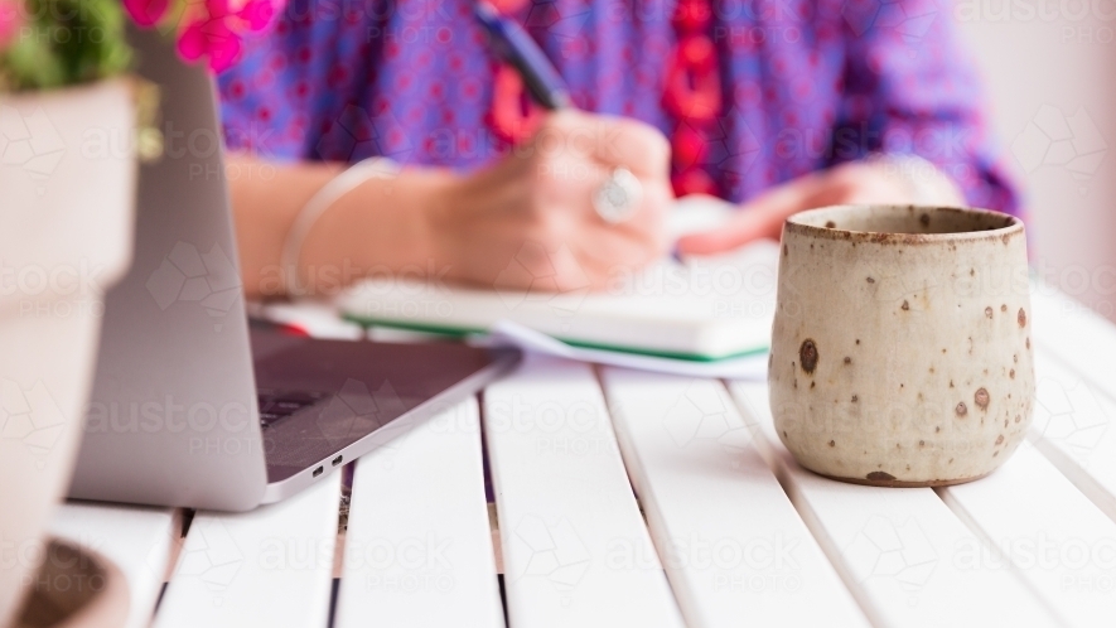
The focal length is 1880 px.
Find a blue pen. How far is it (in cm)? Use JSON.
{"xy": [523, 57], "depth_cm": 99.3}
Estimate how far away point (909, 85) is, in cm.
121.9
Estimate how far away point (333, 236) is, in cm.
95.9
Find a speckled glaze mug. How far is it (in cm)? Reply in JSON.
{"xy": [902, 342], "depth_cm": 63.4}
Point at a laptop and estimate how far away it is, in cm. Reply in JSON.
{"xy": [228, 365], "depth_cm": 61.0}
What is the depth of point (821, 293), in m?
0.643
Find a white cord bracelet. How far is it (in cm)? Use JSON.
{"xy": [319, 209], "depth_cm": 97.0}
